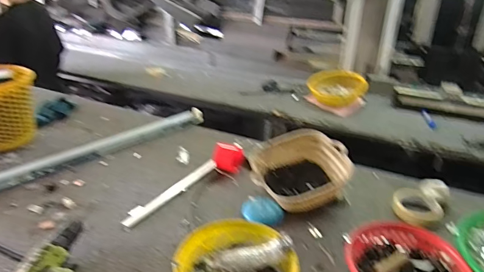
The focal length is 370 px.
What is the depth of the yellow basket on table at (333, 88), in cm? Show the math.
Endpoints: (306, 85), (368, 85)
Real size ≈ 28.3 cm
Size in the image = 368 - 306 = 62 px
Depth = focal length × real size / size in the image = 370 × 28.3 / 62 = 168.9 cm
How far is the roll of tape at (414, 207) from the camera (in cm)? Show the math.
Endpoints: (393, 193), (439, 222)
Real size ≈ 12.4 cm
Size in the image = √((439 - 393)² + (222 - 193)²) = 54 px
Depth = focal length × real size / size in the image = 370 × 12.4 / 54 = 85.0 cm
